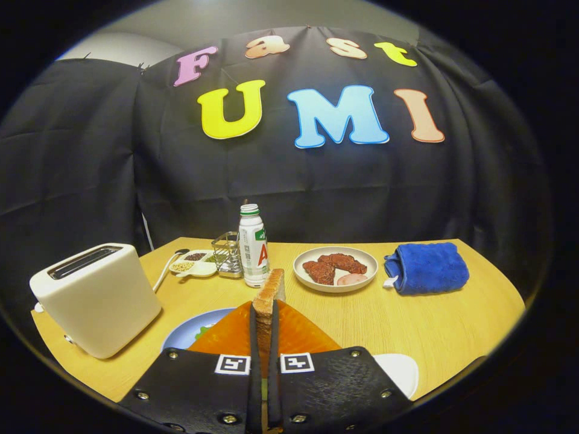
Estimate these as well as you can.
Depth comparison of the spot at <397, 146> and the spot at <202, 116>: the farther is the spot at <202, 116>.
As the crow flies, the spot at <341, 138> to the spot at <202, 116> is 0.616 m.
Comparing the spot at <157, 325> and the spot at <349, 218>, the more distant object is the spot at <349, 218>.
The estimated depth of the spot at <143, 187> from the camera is 0.849 m.
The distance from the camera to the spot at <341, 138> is 0.668 m.
